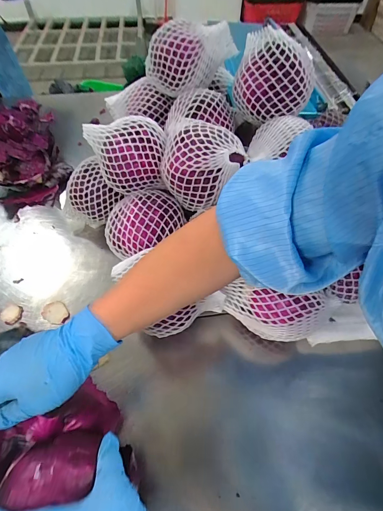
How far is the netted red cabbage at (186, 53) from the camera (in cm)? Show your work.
Opposite edges: (147, 51), (237, 51)
Physical size ≈ 15.9 cm
Size in pixels = 237 - 147 = 90 px
Focal length ≈ 300 px
Distance from the camera = focal length * physical size / size in pixels = 300 * 15.9 / 90 = 53.0 cm
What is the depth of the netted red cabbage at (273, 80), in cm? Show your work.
Opposite edges: (266, 25), (266, 121)
Physical size ≈ 15.5 cm
Size in pixels = 121 - 25 = 96 px
Distance from the camera = focal length * physical size / size in pixels = 300 * 15.5 / 96 = 48.4 cm
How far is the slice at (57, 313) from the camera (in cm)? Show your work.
Opposite edges: (41, 314), (70, 314)
Physical size ≈ 4.8 cm
Size in pixels = 70 - 41 = 29 px
Distance from the camera = focal length * physical size / size in pixels = 300 * 4.8 / 29 = 49.7 cm
